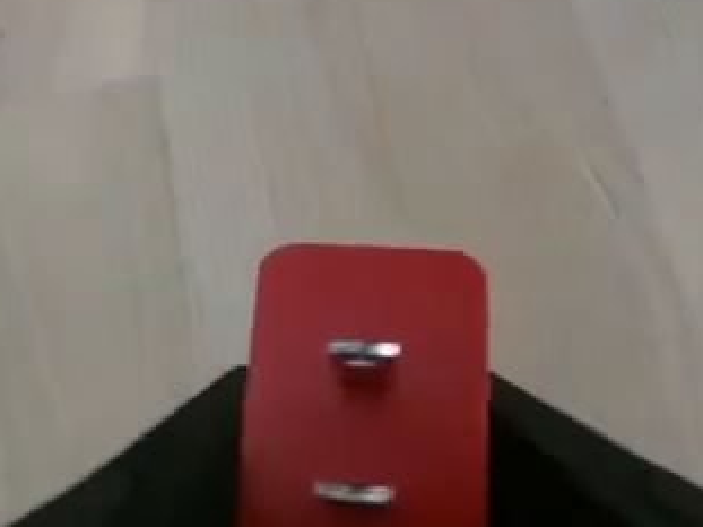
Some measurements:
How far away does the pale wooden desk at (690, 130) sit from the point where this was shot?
Roughly 15.3 centimetres from the viewpoint.

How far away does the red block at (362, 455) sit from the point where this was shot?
Roughly 8.4 centimetres from the viewpoint.

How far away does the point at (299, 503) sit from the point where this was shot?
Roughly 8.2 centimetres from the viewpoint.

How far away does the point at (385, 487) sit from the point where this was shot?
Roughly 8.2 centimetres from the viewpoint.

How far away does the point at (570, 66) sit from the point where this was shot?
Roughly 15.9 centimetres from the viewpoint.

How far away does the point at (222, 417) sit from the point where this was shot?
Roughly 8.6 centimetres from the viewpoint.

